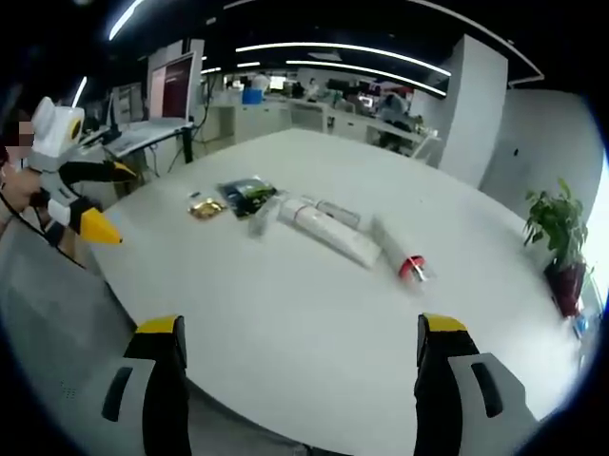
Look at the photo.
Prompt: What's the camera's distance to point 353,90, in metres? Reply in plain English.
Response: 4.03 meters.

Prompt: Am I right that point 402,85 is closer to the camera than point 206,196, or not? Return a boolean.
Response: false

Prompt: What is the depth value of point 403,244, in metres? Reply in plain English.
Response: 0.29 meters, roughly.

